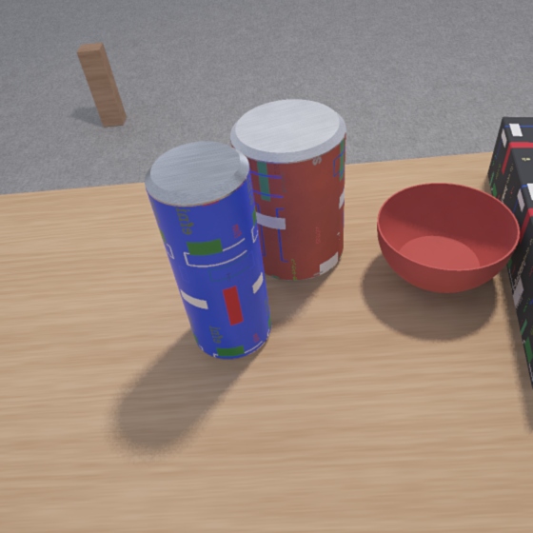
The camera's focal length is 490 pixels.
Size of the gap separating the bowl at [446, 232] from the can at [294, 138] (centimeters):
2.4
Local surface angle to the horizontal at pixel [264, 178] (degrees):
90
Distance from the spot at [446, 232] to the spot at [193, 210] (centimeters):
22.1
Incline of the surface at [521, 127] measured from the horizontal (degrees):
0
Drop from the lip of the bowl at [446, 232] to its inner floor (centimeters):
3.7
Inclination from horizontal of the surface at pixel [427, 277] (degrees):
82
